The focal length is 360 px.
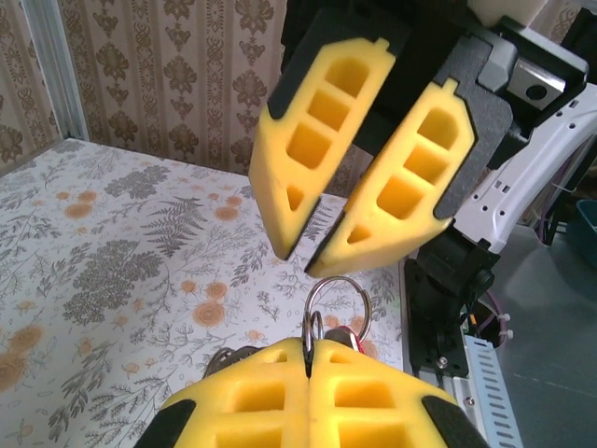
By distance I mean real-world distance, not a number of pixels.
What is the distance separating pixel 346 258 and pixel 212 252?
1.605 feet

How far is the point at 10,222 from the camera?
54.7cm

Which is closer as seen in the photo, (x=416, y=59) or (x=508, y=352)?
(x=416, y=59)

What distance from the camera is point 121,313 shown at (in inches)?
17.84

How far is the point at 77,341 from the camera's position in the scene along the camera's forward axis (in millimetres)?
415

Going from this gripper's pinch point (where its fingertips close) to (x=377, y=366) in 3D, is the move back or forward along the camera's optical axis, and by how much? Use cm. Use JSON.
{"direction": "back", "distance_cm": 1.9}

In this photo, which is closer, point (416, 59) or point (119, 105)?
point (416, 59)

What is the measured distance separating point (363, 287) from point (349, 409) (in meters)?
0.494

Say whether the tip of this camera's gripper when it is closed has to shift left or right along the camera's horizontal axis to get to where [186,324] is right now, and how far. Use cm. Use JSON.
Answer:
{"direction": "left", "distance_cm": 14.7}

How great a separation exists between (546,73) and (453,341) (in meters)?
0.433

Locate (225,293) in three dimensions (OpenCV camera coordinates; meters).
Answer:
(-0.105, 0.095, 0.501)

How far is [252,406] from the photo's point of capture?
7.3 centimetres

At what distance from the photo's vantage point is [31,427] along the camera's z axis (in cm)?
34.2

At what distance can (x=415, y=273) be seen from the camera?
1.663 ft

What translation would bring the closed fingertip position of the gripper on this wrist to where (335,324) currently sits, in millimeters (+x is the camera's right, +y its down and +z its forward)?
(43, 99, 393)

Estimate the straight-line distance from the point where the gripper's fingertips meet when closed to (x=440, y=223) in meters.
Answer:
0.050

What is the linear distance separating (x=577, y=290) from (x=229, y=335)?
58.0 cm

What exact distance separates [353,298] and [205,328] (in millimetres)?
210

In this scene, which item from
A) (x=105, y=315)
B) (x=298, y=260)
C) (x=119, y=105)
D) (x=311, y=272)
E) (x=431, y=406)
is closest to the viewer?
(x=431, y=406)

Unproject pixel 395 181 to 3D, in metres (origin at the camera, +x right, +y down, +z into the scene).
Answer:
(0.026, -0.012, 0.100)

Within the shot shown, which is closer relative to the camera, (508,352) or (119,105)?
(508,352)

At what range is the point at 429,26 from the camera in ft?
0.364

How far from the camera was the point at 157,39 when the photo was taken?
0.674 meters

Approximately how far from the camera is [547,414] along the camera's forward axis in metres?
0.427

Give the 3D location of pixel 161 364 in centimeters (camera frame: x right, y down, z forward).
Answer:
(-15.8, 15.8, 40.8)

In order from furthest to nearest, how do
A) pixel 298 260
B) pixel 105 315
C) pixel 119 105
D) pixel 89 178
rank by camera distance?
pixel 119 105 > pixel 89 178 > pixel 298 260 > pixel 105 315

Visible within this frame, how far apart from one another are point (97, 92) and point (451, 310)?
79.4 cm
